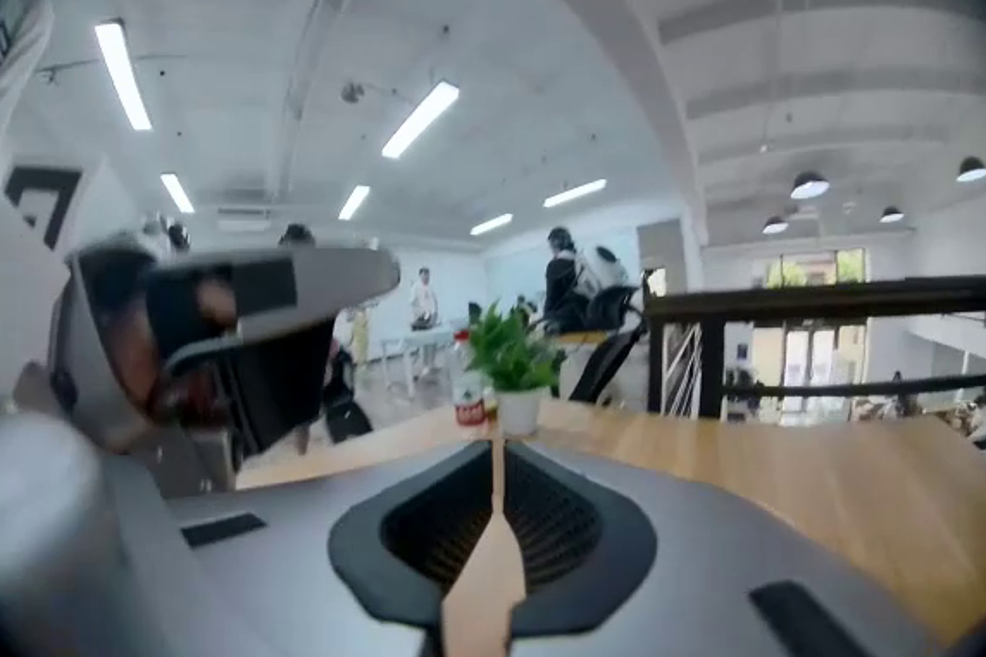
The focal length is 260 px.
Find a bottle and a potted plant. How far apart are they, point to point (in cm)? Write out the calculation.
Bottle: pixel (466, 380), depth ≈ 50.7 cm
Potted plant: pixel (516, 361), depth ≈ 52.8 cm
Offset in the image plane ≈ 10.6 cm
Depth offset = 52.8 − 50.7 = 2.1 cm
Straight-line distance = √(offset in the image plane² + depth offset²) = √(10.6² + 2.1²) = 10.8 cm
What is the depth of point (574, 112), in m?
3.136
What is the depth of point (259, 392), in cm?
10.5
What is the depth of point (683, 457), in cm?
36.4
